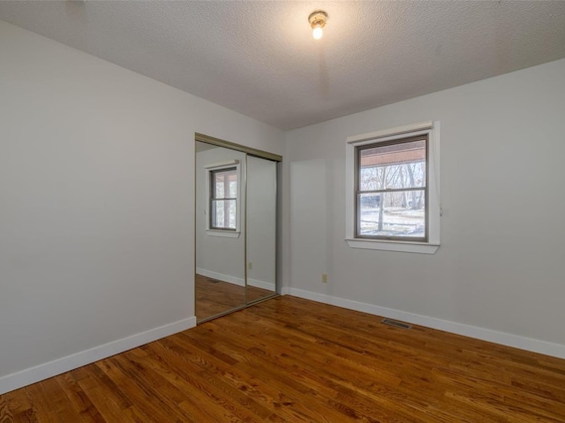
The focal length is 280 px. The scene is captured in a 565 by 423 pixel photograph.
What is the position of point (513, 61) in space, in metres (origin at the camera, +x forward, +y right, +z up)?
(2.41, 1.97, 1.28)

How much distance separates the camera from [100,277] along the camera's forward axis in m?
2.30

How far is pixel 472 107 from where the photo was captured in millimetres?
2787

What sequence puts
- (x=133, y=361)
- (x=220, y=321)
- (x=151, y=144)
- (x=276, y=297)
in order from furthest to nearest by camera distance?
(x=276, y=297), (x=220, y=321), (x=151, y=144), (x=133, y=361)

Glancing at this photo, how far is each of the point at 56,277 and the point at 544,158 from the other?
4140 mm

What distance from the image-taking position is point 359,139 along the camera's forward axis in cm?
348

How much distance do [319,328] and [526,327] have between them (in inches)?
72.9

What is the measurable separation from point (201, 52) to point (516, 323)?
3640 millimetres

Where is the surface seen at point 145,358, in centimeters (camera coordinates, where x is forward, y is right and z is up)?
(230, -116, -125)

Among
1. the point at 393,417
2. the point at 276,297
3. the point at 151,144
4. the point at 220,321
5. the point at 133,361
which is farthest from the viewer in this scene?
the point at 276,297

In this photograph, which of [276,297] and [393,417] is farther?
[276,297]

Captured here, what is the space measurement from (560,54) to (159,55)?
3.29 metres

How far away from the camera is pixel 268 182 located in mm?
4101

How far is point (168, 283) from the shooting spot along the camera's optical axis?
2784 millimetres

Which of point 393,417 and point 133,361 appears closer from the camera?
point 393,417

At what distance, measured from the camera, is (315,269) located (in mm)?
3920

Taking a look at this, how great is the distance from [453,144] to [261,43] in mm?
2164

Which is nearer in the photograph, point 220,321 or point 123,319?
point 123,319

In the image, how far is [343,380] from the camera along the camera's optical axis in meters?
2.04

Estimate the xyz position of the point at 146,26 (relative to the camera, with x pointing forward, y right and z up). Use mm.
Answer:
(1913, -956, 1302)

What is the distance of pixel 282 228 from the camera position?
422cm

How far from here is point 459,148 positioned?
2.86m

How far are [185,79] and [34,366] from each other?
266cm
